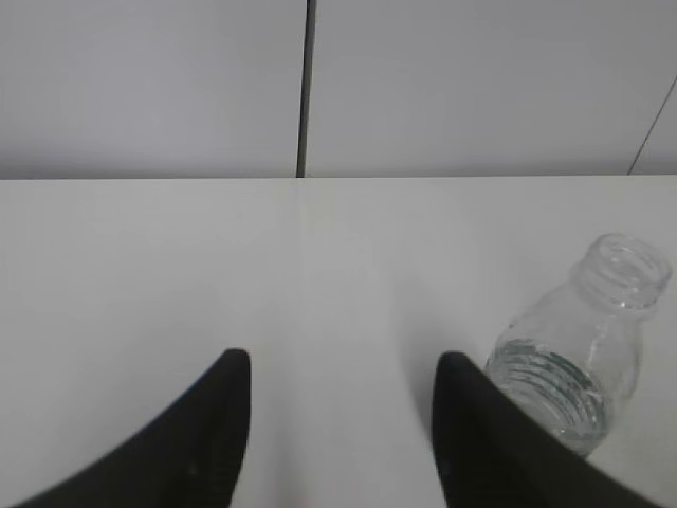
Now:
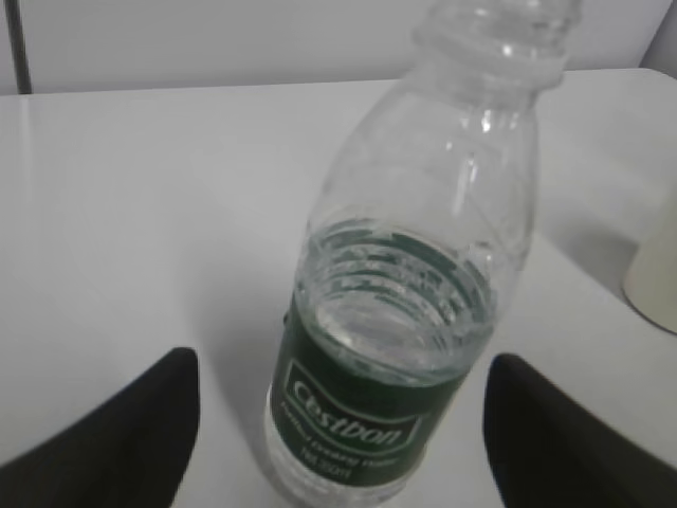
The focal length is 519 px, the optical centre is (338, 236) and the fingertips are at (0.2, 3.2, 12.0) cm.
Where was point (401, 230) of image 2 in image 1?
[557, 352]
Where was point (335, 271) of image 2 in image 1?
[508, 367]
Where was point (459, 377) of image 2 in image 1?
[584, 453]
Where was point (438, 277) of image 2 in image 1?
[579, 388]
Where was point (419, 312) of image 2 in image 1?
[563, 407]
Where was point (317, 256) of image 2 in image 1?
[498, 358]
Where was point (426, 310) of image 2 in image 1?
[568, 407]
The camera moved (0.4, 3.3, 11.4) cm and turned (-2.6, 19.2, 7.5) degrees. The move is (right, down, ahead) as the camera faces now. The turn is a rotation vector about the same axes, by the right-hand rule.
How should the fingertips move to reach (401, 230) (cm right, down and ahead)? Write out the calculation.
Match in image 1: (557, 352)
Lens distortion: small
Corrected for the turn = (557, 352) rotated by (2.6, -19.2, -7.5) degrees = (381, 303)
Shift in y = 303 - 230 = 73 px
Pixels from centre = 303 - 236 = 67 px
Depth = (focal length × move down - pixels from centre × move ahead) / shift = (519 × 3.3 - 67 × 11.4) / 73 = (1712.7 - 763.8) / 73 = 948.9 / 73 = 13.0 cm
Right of the camera = (x - centre x) × depth / focal length = (401 - 338) × 13.0 / 519 = 1.6 cm
Down from the camera = (y - centre y) × depth / focal length = (230 - 236) × 13.0 / 519 = -0.2 cm
From the fingertips = (right, down, depth) - fingertips = (1.6, -0.2, 13.0) - (0.2, 3.2, 12.0) = (1.4, -3.4, 1.0) cm
Would closing now pinch that exact spot? no
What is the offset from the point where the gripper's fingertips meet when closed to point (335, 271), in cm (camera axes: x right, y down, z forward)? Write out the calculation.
Match in image 1: (508, 367)
Lens distortion: too large to triangulate
Depth ≈ 13.1 cm
Right of the camera = (x - centre x) × depth / focal length = (335 - 338) × 13.1 / 519 = -0.1 cm
Down from the camera = (y - centre y) × depth / focal length = (271 - 236) × 13.1 / 519 = 0.9 cm
From the fingertips = (right, down, depth) - fingertips = (-0.1, 0.9, 13.1) - (0.2, 3.2, 12.0) = (-0.3, -2.3, 1.1) cm
Would closing now pinch that exact spot? no
